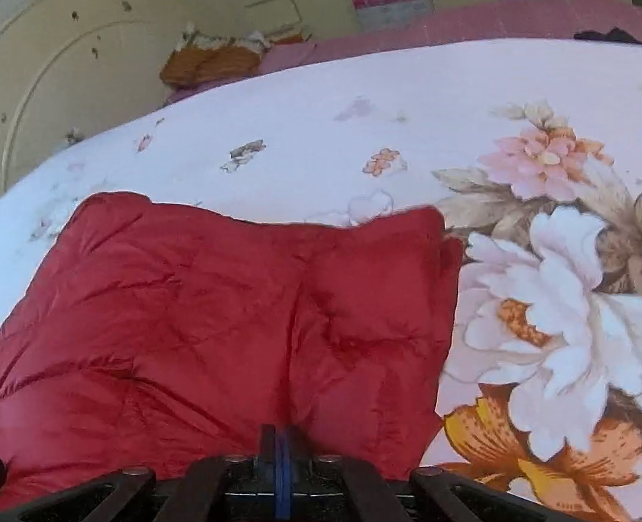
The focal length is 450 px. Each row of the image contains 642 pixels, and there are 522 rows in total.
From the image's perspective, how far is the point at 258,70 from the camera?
1.655 meters

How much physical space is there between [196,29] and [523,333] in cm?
202.3

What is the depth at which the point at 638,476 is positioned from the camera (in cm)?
11.8

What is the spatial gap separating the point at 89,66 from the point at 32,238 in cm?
115.0

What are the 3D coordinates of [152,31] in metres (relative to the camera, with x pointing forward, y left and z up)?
(1.555, 0.636, 0.935)

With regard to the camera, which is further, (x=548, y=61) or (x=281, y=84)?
(x=281, y=84)

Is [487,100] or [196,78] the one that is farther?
[196,78]

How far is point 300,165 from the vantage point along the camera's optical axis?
34.2 centimetres

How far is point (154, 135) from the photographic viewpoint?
51.3cm

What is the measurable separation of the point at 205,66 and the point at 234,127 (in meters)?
1.400

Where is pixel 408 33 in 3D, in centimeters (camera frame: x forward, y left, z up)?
(150.3, -32.8, 84.2)

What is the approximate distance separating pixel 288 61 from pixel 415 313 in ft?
5.670

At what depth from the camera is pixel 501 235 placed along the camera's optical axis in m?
0.226

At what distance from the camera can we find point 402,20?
211.2 cm

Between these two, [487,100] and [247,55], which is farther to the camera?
[247,55]

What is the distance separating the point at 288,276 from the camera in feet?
0.563

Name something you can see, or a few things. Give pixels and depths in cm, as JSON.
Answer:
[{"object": "cream headboard", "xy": [52, 91], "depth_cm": 114.9}]

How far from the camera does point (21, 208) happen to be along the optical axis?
0.539 m
